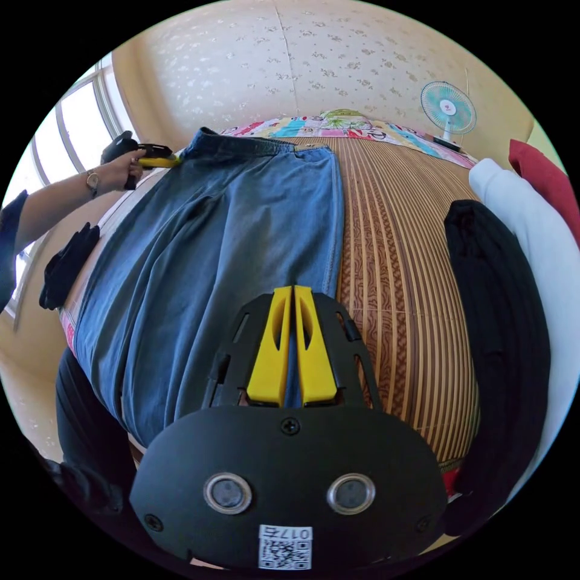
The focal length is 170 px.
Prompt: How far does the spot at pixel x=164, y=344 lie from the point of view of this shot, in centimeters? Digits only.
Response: 14.6

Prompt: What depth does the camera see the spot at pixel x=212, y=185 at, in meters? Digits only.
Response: 0.285

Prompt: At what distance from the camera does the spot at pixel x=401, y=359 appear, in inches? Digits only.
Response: 4.5

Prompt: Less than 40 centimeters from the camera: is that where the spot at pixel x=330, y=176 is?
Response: Yes.

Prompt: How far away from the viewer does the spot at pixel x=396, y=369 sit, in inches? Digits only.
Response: 4.4

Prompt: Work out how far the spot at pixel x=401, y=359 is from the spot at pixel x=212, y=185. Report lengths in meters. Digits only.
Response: 0.409

